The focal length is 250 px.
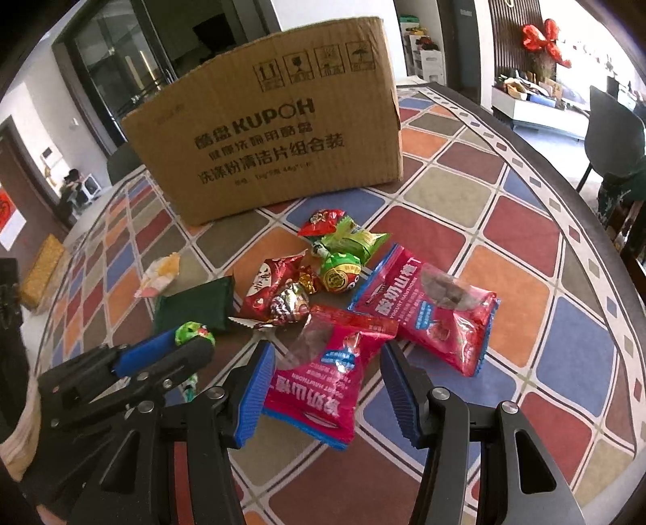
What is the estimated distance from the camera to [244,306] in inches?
6.10

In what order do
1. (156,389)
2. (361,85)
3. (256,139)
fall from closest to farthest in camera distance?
(156,389)
(361,85)
(256,139)

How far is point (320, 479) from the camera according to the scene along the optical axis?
0.326 ft

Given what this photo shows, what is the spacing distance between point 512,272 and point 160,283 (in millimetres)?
271

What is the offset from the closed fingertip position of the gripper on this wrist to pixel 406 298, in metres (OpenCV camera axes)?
(0.043, -0.026, 0.003)

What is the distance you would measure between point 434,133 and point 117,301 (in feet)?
1.487

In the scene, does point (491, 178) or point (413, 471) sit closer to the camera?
point (413, 471)

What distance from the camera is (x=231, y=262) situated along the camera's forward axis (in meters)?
0.205

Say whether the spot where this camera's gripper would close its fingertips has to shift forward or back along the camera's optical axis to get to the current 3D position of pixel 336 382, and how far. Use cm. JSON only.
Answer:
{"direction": "back", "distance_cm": 2.4}

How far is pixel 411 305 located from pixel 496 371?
2.56 inches

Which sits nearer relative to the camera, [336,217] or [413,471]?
[413,471]

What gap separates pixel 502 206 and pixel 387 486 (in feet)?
0.730

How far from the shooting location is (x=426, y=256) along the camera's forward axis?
0.535ft

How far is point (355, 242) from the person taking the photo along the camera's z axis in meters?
0.163

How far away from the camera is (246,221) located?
23.3 centimetres

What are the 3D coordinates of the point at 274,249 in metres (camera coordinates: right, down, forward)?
(-0.043, -0.024, 0.201)

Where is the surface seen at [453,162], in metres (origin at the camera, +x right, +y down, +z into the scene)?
(0.134, -0.122, 0.218)

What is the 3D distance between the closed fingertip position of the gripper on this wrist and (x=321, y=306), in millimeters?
28

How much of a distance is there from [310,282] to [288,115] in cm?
12.5

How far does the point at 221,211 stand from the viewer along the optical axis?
232 millimetres

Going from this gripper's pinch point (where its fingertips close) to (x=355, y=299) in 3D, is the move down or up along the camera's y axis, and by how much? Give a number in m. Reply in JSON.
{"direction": "up", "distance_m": 0.024}

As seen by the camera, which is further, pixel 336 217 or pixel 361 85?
pixel 336 217

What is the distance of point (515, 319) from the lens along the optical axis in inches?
4.78

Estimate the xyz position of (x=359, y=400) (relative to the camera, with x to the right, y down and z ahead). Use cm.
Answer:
(1.8, 6.6, 12.2)

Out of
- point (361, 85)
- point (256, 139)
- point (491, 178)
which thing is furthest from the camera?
point (491, 178)

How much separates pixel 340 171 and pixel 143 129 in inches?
7.20

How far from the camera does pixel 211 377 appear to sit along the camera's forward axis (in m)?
0.148
